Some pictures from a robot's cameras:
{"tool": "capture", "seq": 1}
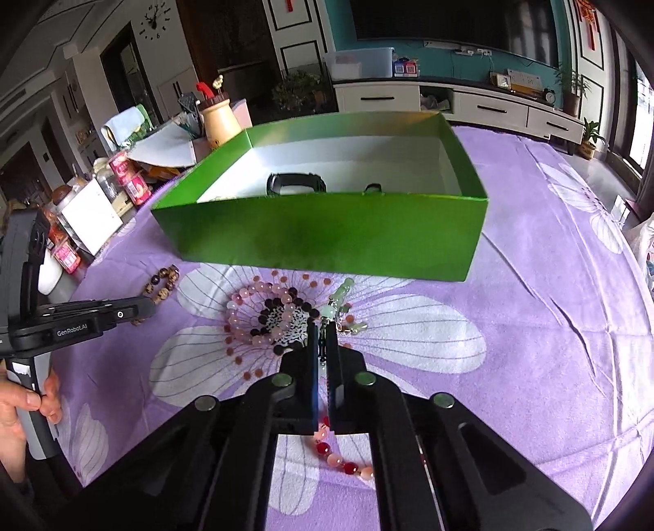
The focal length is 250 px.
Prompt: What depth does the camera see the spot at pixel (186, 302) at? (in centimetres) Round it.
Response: 21

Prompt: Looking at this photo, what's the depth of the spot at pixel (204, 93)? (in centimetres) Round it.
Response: 35

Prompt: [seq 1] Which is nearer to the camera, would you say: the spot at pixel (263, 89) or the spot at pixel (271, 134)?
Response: spot at pixel (271, 134)

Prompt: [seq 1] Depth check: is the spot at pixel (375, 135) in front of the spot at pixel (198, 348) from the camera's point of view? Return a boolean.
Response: false

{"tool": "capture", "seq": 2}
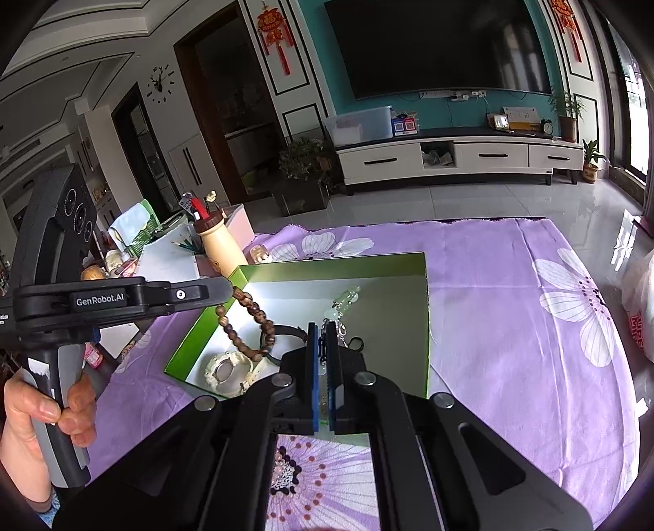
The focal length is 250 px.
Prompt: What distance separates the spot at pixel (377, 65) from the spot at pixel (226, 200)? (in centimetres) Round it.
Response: 211

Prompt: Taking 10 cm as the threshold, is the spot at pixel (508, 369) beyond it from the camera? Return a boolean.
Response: true

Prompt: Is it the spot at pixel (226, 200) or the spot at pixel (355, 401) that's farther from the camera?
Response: spot at pixel (226, 200)

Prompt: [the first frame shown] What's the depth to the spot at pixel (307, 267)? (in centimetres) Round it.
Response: 20

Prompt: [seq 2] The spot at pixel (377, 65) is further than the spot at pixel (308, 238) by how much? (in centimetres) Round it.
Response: 84

